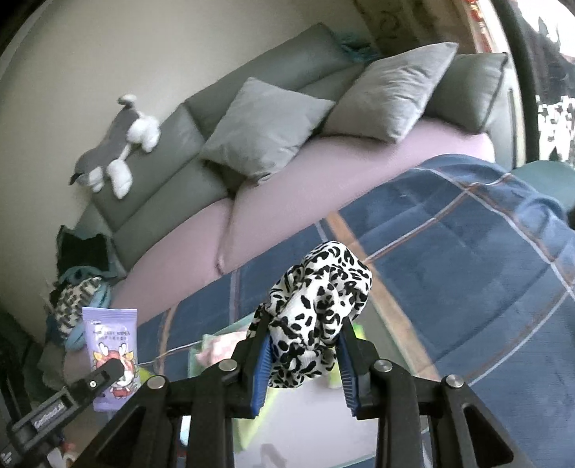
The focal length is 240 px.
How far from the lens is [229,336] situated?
0.873 ft

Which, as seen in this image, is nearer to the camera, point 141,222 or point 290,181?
point 290,181

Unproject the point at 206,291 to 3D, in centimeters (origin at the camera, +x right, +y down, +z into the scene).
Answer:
(-17.8, 12.2, 50.0)

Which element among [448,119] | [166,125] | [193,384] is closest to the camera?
[193,384]

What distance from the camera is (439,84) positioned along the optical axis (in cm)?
46.9

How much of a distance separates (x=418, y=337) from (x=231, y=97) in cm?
106.6

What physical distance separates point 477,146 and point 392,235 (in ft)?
1.305

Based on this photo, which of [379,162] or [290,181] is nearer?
[379,162]

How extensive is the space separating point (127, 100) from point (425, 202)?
4.235 feet

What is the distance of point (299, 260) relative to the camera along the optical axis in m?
0.412

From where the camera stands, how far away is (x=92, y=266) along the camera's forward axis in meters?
0.993

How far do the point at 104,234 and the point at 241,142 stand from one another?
3.296 ft

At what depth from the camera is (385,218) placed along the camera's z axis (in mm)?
367

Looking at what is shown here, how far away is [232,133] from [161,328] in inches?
26.40

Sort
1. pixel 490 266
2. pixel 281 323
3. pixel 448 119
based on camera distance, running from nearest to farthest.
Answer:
pixel 281 323 → pixel 490 266 → pixel 448 119

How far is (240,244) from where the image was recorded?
1.931 ft

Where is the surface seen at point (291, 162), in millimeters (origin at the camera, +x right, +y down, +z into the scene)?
(12, -231, 760)

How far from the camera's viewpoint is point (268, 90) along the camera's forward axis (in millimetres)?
805

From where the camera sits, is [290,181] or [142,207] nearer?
[290,181]

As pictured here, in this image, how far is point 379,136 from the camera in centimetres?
52.8

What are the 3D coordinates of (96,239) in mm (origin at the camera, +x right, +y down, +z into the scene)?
(-1100, 2, 1075)

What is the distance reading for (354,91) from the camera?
0.632m

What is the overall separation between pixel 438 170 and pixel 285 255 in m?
0.321
